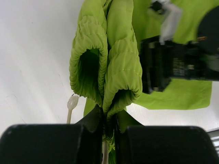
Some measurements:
end effector lateral offset to the gathered elastic waistband located at column 118, row 58 ... Right by 0.7 cm.
